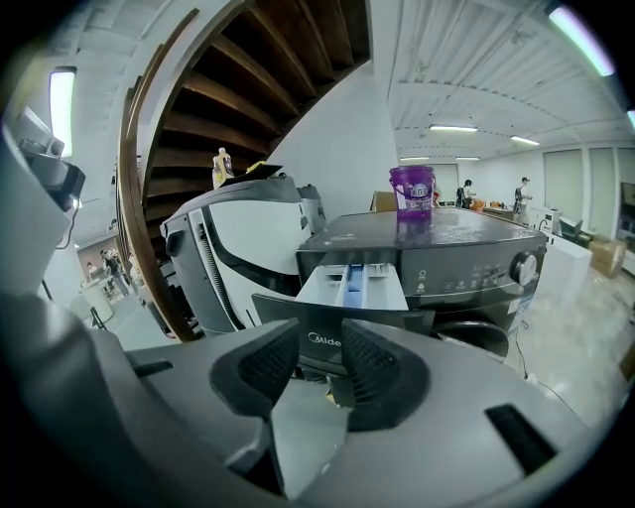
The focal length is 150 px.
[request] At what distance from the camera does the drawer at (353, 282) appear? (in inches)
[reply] It's roughly 10.3 inches from the lens.
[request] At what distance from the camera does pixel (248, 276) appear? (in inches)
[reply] That's 20.4 inches.
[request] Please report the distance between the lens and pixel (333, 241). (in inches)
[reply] Estimated at 12.8 inches.
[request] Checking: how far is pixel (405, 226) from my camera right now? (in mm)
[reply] I'd say 355 millimeters.
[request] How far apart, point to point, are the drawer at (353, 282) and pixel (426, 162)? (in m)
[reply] Close to 6.146 meters.
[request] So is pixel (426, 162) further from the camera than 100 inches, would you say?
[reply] yes
